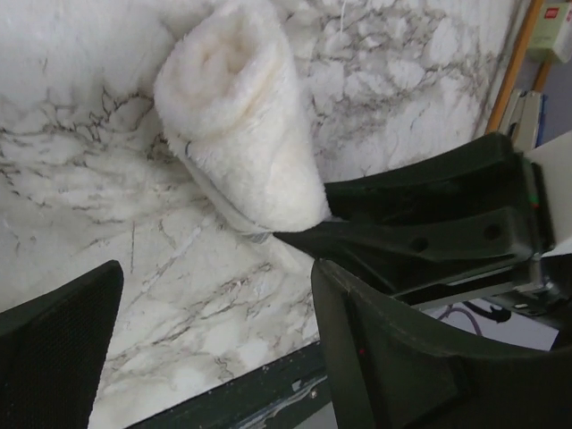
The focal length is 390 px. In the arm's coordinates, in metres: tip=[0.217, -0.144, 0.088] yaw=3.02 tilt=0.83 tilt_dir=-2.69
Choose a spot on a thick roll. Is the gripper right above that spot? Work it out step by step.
Thick roll: pixel (241, 116)
Spot straight below the gripper: (114, 203)
Error right in the picture ≈ 0.028 m
Error up in the picture ≈ 0.052 m
Picture right, in the arm's axes = (cos(yaw), sin(yaw)) = (cos(3.02), sin(3.02)) = (-0.993, 0.121)
Picture up, in the arm's axes = (-sin(yaw), cos(yaw)) = (-0.121, -0.993)
Move = error right × picture right + error up × picture up = 0.028 × (-0.993, 0.121) + 0.052 × (-0.121, -0.993) = (-0.034, -0.048) m
Goal = tip + move = (0.217, -0.144) + (-0.034, -0.048) = (0.183, -0.192) m
Distance to move = √((-0.034)² + (-0.048)²) = 0.059 m
Lined up (within 0.02 m)? 0.059 ≥ 0.02, so no
